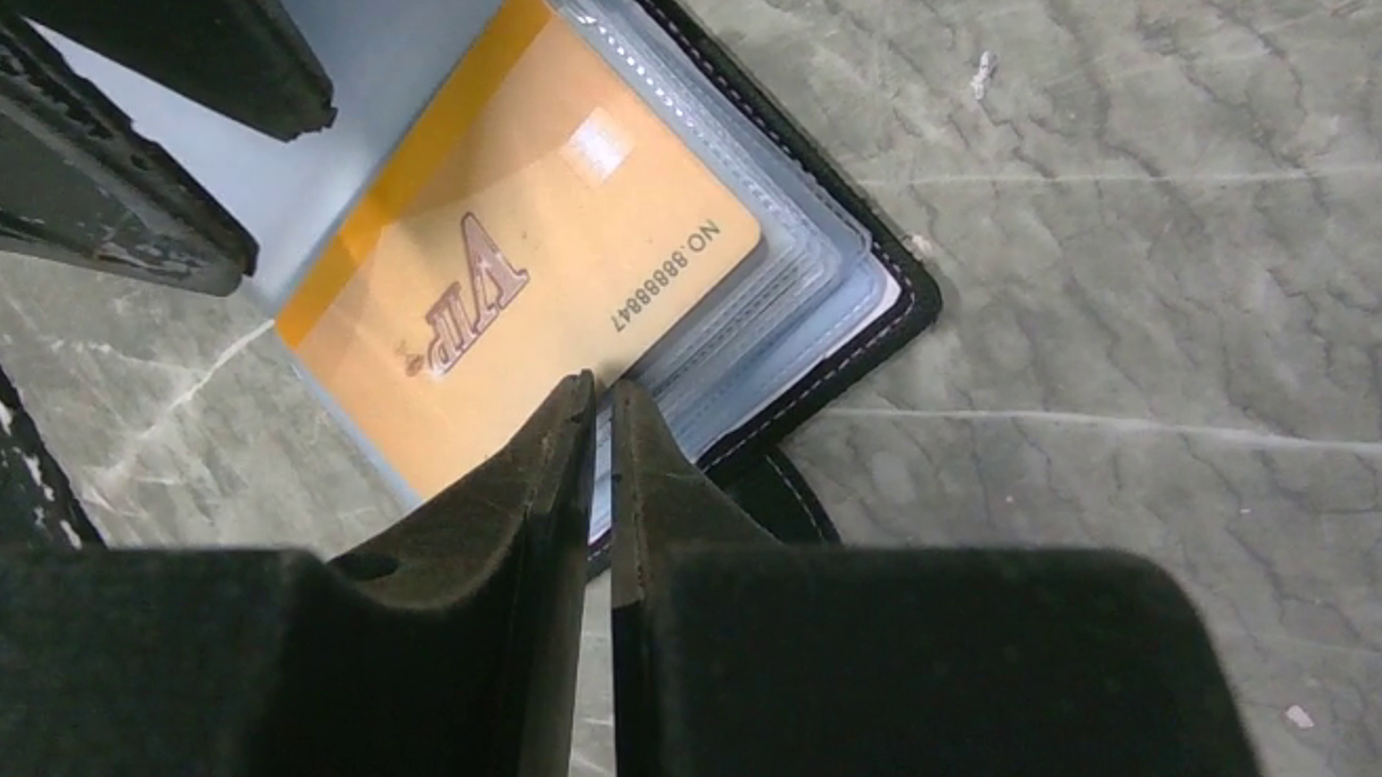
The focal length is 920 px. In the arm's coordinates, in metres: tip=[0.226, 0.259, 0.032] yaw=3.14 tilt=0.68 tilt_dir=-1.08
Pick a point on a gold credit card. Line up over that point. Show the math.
Gold credit card: at (527, 289)
Spot straight below the gripper: (648, 352)
Error right in the image ≈ -0.014 m
Error up in the image ≈ 0.016 m
Image right, in the arm's axes = (cos(yaw), sin(yaw)) = (cos(3.14), sin(3.14)) = (-1.000, 0.002)
Image up, in the arm's axes = (-sin(yaw), cos(yaw)) = (-0.002, -1.000)
Move = error right × image right + error up × image up = -0.014 × (-1.000, 0.002) + 0.016 × (-0.002, -1.000) = (0.014, -0.016) m
Goal = tip + move = (0.226, 0.259) + (0.014, -0.016) = (0.240, 0.243) m
Distance to move = √(0.014² + (-0.016)²) = 0.021 m
Lined up before moving (within 0.02 m)? 0.021 ≥ 0.02, so no
